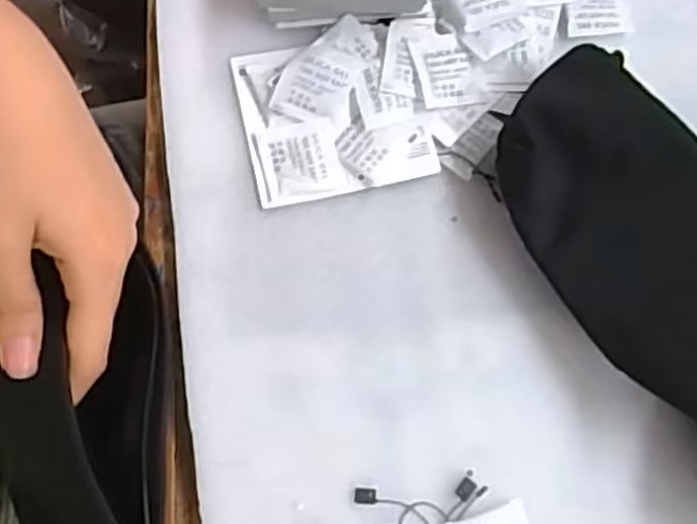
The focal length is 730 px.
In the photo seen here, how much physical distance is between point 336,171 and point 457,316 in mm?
101

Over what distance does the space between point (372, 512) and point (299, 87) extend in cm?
22.2

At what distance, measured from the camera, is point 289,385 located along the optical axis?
1.231ft

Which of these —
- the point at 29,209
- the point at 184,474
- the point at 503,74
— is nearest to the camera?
the point at 29,209

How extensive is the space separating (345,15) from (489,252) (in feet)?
0.511

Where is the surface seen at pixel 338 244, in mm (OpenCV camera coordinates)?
(-6, -10, 392)

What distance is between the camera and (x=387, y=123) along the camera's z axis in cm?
40.2

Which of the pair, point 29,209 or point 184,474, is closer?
point 29,209

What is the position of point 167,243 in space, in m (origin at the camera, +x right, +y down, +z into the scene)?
(-0.098, -0.010, 0.387)

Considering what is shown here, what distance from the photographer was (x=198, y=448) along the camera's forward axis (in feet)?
1.191

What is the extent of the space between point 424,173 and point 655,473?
192mm

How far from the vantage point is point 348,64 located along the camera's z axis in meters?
0.397

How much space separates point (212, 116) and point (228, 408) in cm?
15.8

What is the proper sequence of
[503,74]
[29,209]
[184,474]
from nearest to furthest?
[29,209]
[184,474]
[503,74]

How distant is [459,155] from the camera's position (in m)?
0.408

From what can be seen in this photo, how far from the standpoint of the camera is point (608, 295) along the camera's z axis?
0.371 meters

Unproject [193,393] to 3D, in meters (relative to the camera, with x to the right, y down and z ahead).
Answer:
(-0.078, 0.065, 0.365)

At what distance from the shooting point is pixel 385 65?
0.404 metres

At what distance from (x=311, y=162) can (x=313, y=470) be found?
0.522 feet

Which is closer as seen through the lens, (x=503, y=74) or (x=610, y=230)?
(x=610, y=230)

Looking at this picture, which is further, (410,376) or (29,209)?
(410,376)

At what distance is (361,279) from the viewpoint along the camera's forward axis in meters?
0.392

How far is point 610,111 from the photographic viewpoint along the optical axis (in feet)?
1.237
